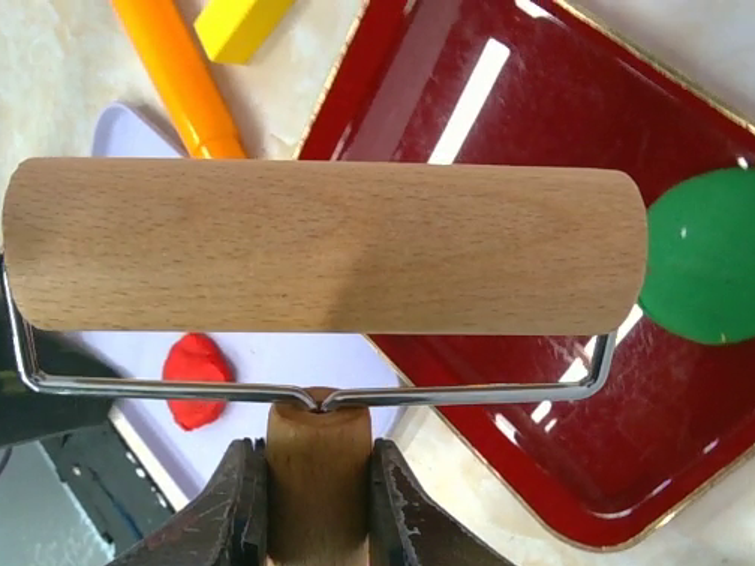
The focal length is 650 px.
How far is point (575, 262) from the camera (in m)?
0.11
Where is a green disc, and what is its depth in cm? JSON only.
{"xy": [739, 238], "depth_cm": 22.1}
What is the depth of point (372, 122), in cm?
32.1
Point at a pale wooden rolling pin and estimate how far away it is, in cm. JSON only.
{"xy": [249, 246], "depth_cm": 10.3}
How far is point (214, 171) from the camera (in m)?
0.11
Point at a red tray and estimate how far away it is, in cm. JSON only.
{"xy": [607, 460], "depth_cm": 27.7}
